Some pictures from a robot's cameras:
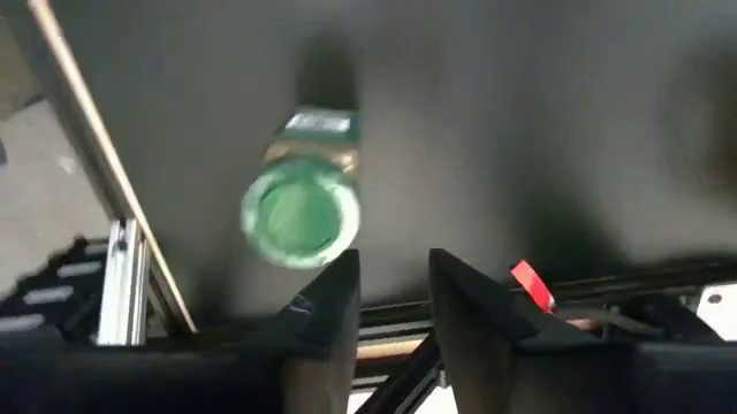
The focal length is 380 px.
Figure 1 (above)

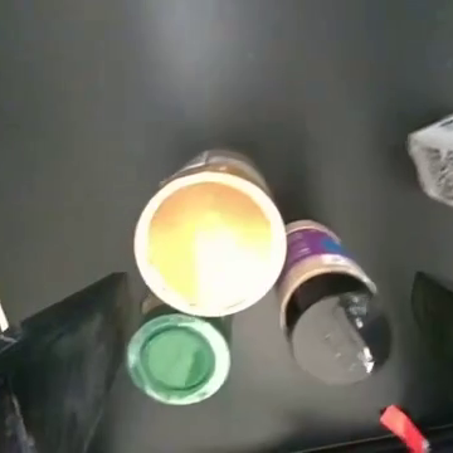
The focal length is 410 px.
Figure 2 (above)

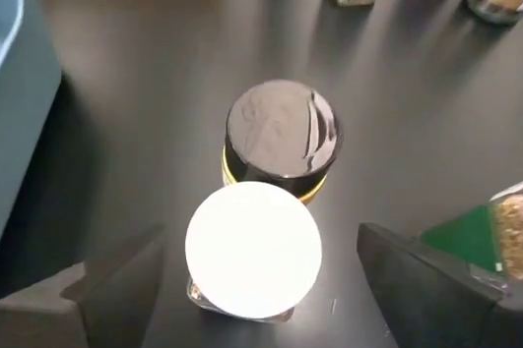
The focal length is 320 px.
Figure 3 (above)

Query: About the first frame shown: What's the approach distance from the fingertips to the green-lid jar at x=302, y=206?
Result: 3.2 cm
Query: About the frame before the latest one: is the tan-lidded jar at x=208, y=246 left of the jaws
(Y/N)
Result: Y
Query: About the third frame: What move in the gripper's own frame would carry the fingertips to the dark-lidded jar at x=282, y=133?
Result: Right by 0.7 cm, up by 3.2 cm, forward by 1.7 cm
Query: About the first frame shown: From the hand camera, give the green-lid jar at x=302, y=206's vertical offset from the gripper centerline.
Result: Up by 0.8 cm
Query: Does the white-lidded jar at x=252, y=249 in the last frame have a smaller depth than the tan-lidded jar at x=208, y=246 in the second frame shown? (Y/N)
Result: Y
